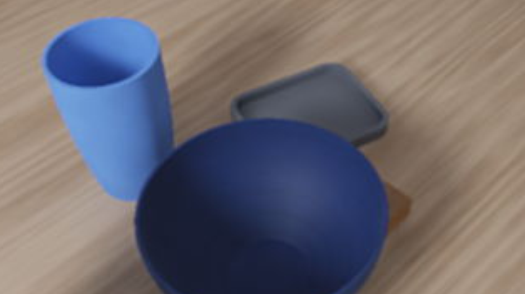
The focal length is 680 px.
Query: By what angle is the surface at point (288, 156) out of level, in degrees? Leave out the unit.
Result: 68
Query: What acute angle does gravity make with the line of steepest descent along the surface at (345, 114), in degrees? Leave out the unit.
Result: 90
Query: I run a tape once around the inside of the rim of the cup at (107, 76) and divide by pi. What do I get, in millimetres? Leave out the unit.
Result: 78
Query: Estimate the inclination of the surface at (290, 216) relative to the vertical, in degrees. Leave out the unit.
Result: 51
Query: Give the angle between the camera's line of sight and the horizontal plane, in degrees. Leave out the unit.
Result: 46
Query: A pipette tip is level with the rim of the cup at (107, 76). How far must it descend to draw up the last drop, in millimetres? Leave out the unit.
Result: 124
